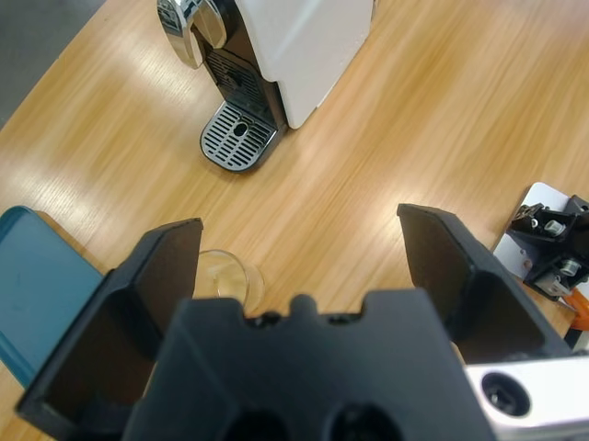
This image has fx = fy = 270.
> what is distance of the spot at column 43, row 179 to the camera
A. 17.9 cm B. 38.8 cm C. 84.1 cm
B
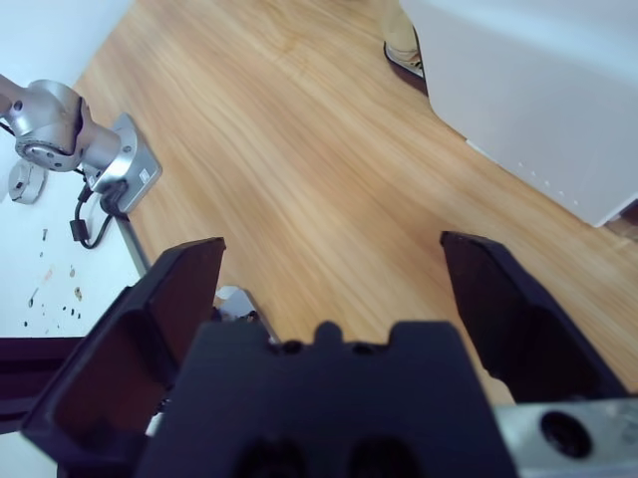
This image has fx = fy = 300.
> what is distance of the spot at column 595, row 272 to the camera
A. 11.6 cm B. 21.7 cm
B
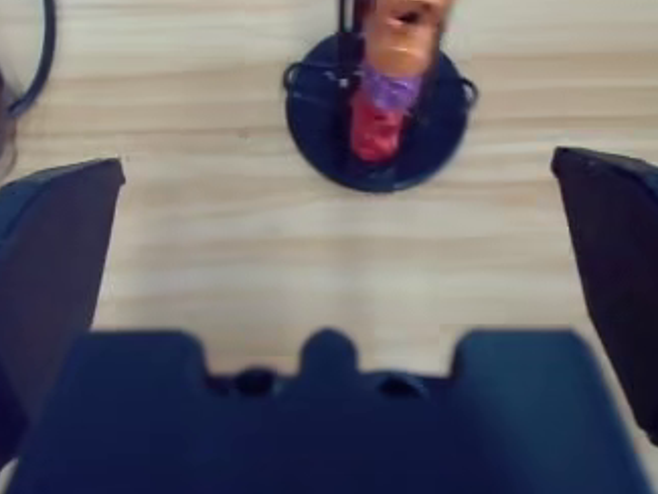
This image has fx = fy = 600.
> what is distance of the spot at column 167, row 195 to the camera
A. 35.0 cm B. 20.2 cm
A
